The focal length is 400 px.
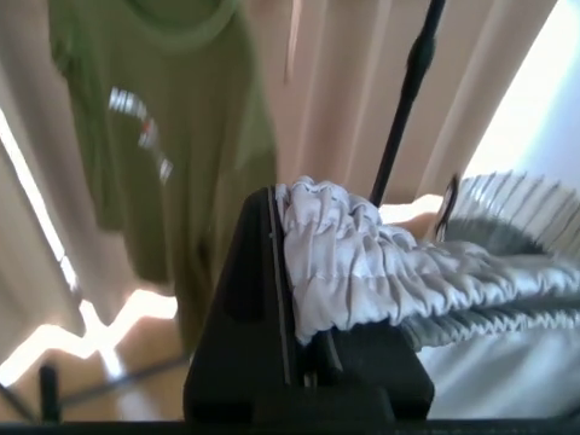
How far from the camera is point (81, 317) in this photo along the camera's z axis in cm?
88.8

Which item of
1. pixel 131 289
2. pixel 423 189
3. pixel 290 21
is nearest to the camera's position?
pixel 290 21

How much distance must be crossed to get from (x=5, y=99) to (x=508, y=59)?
1119 millimetres

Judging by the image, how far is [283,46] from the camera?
0.72 meters

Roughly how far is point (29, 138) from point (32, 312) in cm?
45.9

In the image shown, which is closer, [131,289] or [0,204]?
[0,204]

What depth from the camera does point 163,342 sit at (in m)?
1.00

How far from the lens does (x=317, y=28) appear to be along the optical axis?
0.72 meters

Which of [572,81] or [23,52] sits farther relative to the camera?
[572,81]

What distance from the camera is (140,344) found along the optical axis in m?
0.99

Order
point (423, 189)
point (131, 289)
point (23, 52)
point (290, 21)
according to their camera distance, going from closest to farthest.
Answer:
1. point (23, 52)
2. point (290, 21)
3. point (131, 289)
4. point (423, 189)

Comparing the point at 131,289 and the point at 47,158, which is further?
the point at 131,289

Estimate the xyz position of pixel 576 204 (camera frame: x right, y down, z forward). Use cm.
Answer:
(63.1, -2.8, 92.0)

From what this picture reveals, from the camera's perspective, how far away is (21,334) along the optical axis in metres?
0.87

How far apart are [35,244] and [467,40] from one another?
3.377 feet

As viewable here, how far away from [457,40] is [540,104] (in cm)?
47.7

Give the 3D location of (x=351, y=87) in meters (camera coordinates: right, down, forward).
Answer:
(0.128, -0.279, 0.856)

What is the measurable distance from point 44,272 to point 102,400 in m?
0.36

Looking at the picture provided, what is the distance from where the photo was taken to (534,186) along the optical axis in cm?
106.6

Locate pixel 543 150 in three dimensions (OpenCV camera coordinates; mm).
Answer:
(789, -211, 1297)

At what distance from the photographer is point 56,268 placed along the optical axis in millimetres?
757

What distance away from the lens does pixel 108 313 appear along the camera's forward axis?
93.8cm

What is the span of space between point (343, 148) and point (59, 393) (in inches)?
35.39
